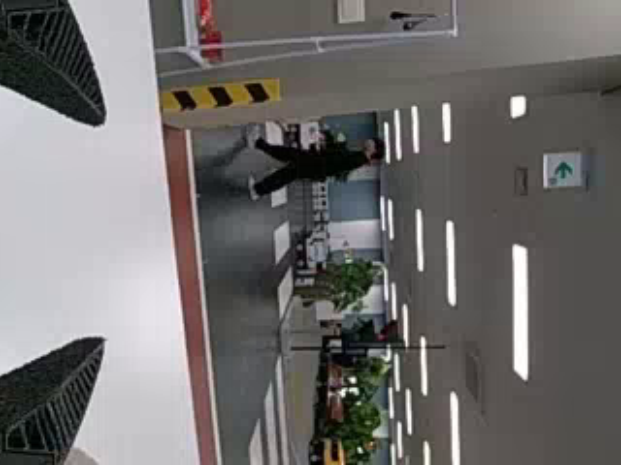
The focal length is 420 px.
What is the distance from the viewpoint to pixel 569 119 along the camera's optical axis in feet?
10.275

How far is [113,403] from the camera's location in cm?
44.3

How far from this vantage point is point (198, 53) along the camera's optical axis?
5.933ft

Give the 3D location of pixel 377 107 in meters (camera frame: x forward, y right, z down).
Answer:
(2.671, 0.410, -0.784)

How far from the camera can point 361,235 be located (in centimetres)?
977.6

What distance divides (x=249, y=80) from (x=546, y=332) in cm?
319.1

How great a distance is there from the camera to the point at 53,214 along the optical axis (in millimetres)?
362

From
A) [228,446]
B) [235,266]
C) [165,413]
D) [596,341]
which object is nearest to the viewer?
[165,413]

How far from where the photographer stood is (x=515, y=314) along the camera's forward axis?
422.4 centimetres

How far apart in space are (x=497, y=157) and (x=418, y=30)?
9.636ft

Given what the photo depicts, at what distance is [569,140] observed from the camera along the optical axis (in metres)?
3.151

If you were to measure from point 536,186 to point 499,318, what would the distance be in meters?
1.698

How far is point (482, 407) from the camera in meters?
5.428

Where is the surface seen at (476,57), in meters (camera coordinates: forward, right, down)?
(1.969, 0.746, -0.798)

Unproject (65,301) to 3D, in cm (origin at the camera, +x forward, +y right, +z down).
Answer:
(37.3, -23.0, 6.5)

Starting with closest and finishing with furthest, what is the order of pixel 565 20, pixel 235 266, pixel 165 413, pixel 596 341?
pixel 165 413
pixel 565 20
pixel 596 341
pixel 235 266

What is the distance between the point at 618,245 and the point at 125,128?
9.981 feet

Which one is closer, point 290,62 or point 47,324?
point 47,324

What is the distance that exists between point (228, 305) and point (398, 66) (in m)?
2.745

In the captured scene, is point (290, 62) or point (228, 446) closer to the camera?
point (290, 62)

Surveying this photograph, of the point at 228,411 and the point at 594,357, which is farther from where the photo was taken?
the point at 228,411

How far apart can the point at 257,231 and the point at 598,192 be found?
3.729 metres

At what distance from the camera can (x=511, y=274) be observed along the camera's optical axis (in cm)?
437.4
